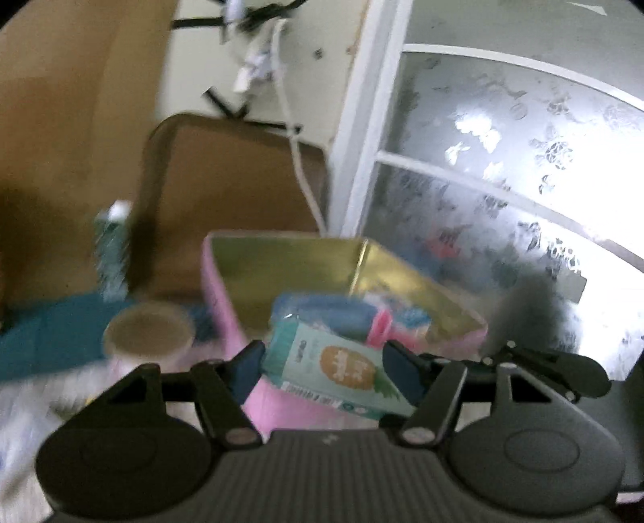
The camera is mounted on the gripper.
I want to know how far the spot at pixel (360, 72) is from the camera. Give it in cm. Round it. 55 cm.
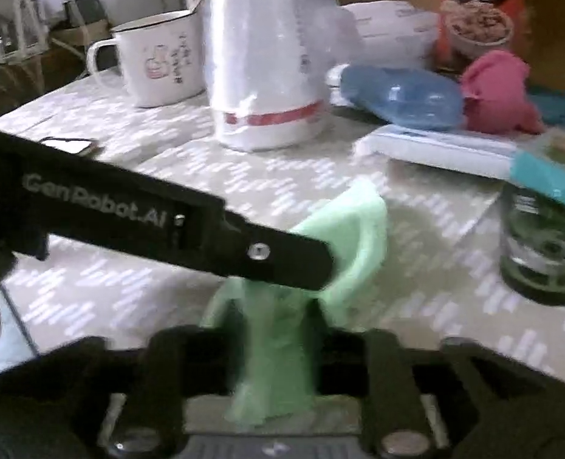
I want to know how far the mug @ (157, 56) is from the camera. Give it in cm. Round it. 40 cm.
